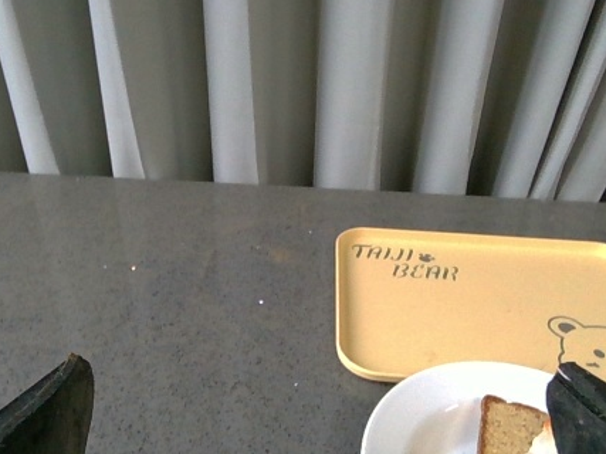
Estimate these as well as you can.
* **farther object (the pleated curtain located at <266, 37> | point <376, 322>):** pleated curtain located at <266, 37>
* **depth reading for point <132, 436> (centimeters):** 37
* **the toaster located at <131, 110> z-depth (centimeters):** not in the image
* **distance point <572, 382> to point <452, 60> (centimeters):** 60
